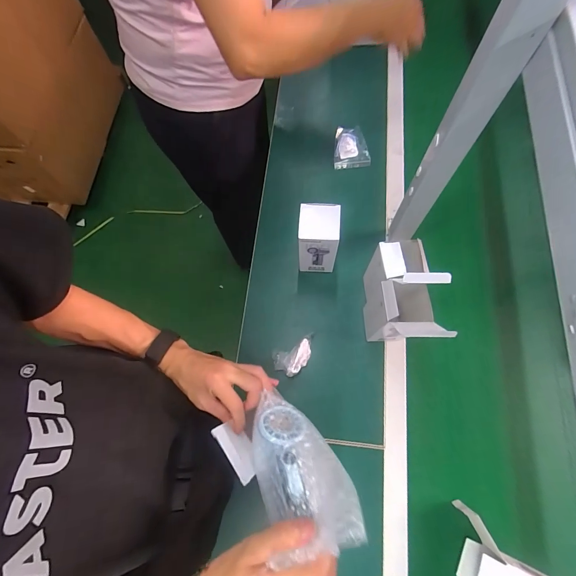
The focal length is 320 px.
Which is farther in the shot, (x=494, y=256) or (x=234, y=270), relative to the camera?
(x=234, y=270)

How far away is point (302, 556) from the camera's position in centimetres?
25.9

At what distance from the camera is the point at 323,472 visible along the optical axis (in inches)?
12.23

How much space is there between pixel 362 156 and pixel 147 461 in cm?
76.9

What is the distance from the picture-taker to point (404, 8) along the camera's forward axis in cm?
51.1

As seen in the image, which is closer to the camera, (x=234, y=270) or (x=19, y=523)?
(x=19, y=523)

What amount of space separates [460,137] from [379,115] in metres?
0.528

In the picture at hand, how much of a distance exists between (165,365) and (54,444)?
19.8 centimetres

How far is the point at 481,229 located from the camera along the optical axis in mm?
690

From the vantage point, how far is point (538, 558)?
536 mm

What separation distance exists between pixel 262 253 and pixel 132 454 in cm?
85.0

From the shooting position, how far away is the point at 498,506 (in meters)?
0.598

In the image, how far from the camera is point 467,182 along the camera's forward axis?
2.156ft

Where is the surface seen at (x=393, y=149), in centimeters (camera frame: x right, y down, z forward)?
(28.2, -36.9, 86.3)

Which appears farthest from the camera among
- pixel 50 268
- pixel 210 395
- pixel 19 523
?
pixel 210 395

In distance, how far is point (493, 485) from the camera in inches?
24.39

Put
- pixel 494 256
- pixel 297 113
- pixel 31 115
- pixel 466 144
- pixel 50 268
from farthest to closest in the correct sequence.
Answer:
pixel 31 115, pixel 297 113, pixel 494 256, pixel 466 144, pixel 50 268

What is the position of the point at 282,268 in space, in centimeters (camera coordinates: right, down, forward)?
(-1.9, -6.8, 109.7)

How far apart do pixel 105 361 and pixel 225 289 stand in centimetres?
115.4

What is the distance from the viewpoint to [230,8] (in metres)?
0.431

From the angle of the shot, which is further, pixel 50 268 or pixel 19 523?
pixel 50 268

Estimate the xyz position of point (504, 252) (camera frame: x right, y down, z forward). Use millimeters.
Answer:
(460, -76, 685)

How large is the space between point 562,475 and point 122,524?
0.711 m
